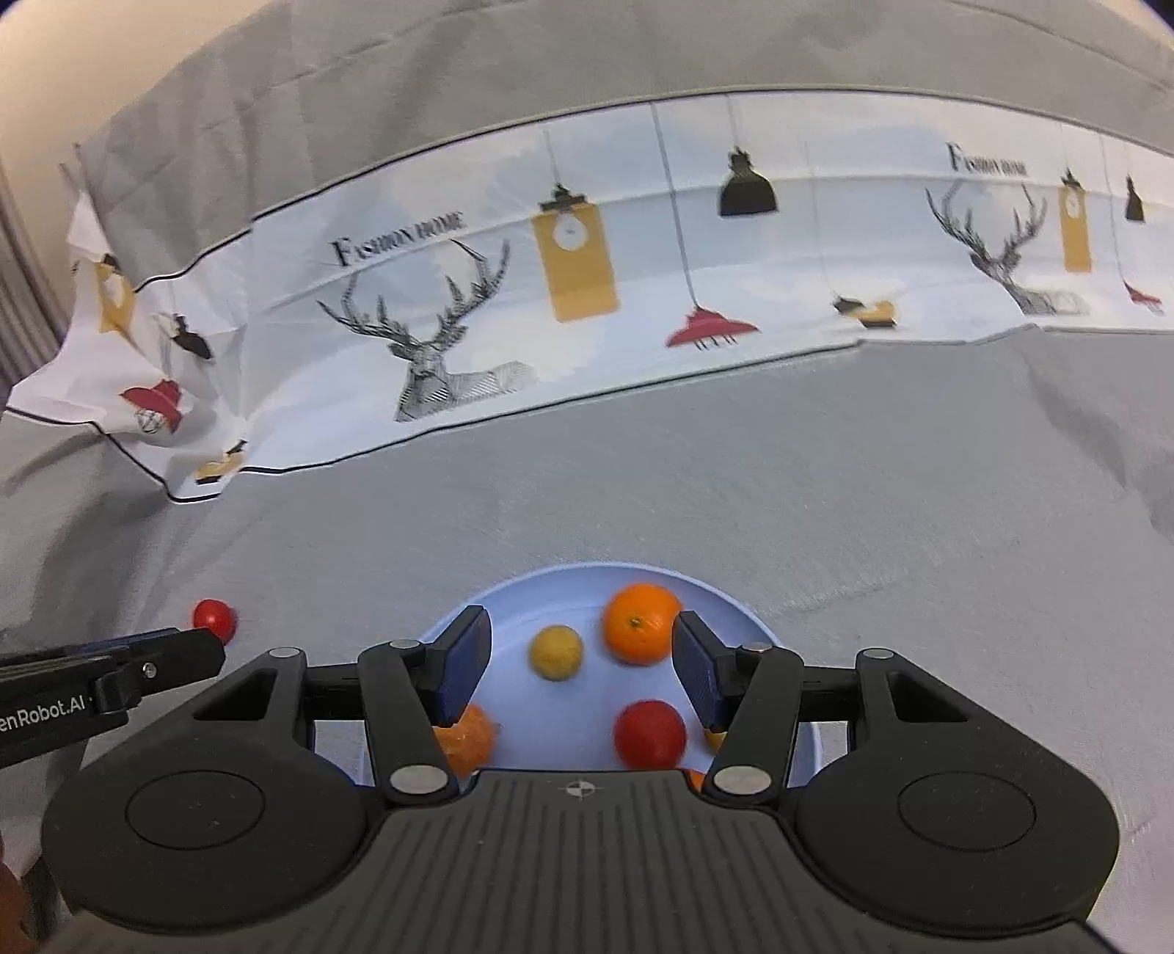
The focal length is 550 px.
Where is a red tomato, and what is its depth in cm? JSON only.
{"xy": [650, 737], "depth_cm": 20.7}
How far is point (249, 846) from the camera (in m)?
0.040
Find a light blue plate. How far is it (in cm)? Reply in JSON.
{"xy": [552, 723], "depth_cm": 24.2}
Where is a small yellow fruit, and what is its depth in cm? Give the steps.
Position in the image: (556, 650)
Edges: (556, 625), (556, 680)
Apparent size = 680 - 625 = 55 px
Real size: about 2.7 cm
Depth = focal length * real size / apparent size = 550 * 2.7 / 55 = 27.0 cm
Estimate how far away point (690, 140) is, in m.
0.415
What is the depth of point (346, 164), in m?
0.404
